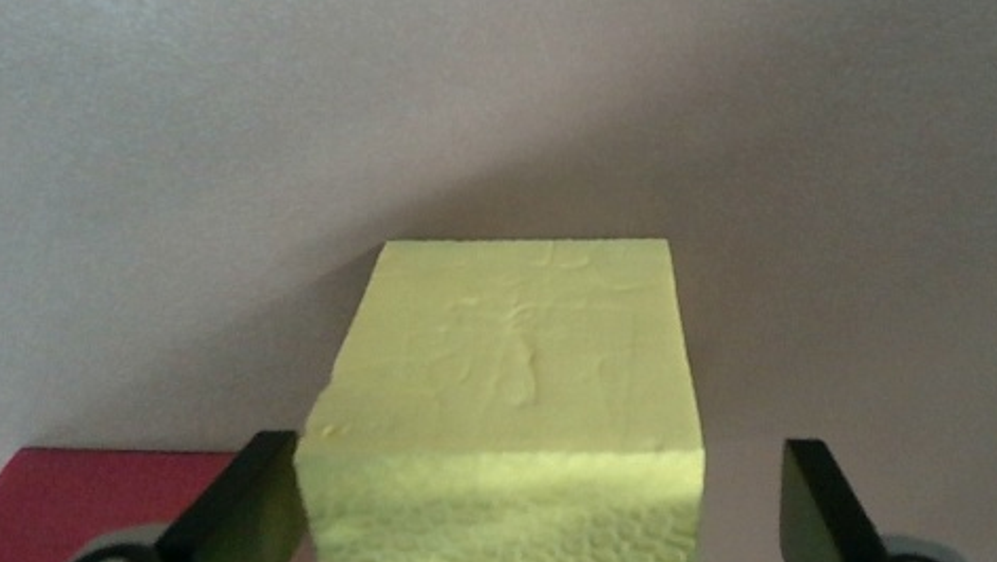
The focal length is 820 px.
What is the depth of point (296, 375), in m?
0.190
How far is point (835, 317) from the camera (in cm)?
18.9
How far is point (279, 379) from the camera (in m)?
0.190
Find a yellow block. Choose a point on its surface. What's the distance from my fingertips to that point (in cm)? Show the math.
Where the fingertips would meet: pixel (542, 481), depth ≈ 16.4 cm
Yellow block: pixel (499, 457), depth ≈ 11.9 cm
Forward = object depth - fingertip depth = 11.9 - 16.4 = -4.5 cm
Right of the fingertips ≈ -0.3 cm
Down from the fingertips ≈ -2.1 cm
Total distance = √(forward² + right² + down²) = √((-4.5)² + (-0.3)² + (-2.1)²) = 5.0 cm
